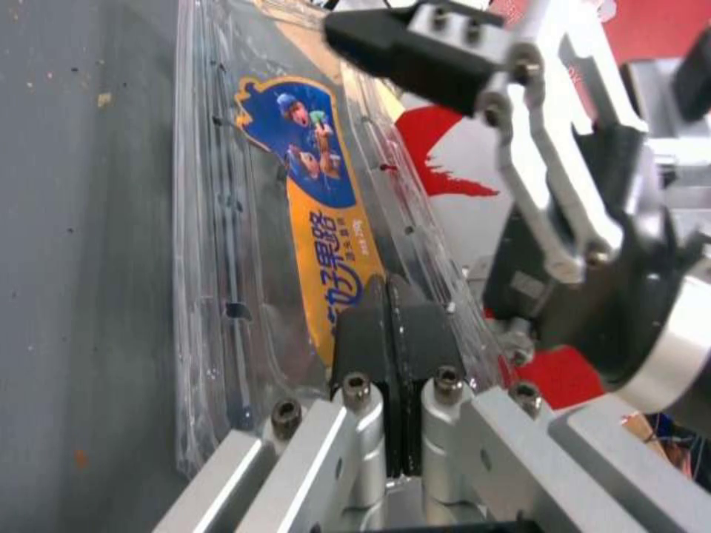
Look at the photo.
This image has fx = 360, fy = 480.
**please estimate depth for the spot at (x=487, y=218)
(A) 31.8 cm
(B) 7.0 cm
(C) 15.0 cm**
(A) 31.8 cm

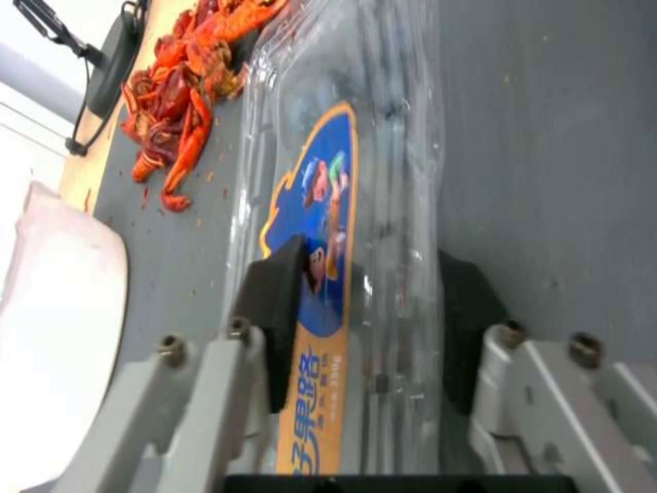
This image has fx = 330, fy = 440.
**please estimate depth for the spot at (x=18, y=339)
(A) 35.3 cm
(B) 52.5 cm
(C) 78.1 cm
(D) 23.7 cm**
(D) 23.7 cm

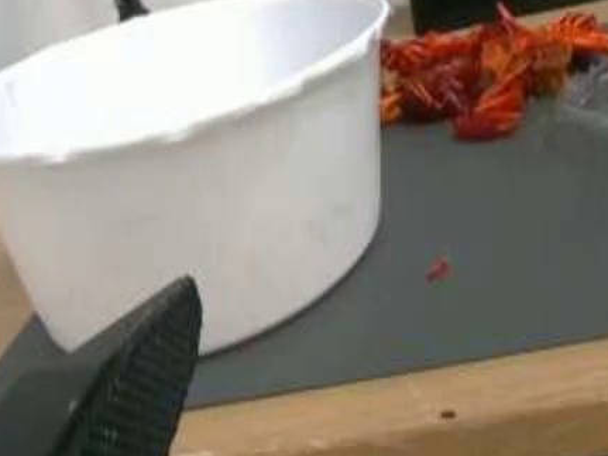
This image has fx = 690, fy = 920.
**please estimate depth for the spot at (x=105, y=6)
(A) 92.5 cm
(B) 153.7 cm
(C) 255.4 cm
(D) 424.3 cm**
(A) 92.5 cm

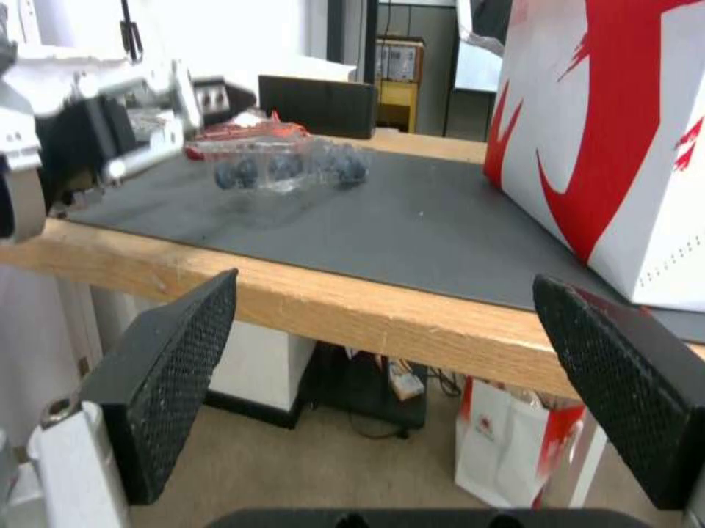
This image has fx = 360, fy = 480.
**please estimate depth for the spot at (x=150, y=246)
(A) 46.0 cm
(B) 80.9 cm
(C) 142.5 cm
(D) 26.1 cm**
(D) 26.1 cm

